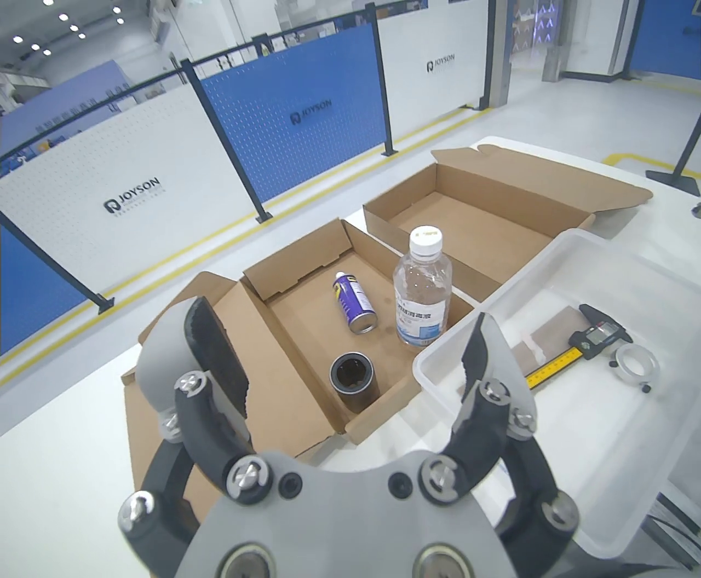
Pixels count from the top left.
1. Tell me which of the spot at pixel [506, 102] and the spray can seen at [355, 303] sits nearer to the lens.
the spray can seen at [355, 303]
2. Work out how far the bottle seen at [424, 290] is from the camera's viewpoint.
0.27 metres
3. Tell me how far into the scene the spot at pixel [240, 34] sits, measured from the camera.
2.07 metres
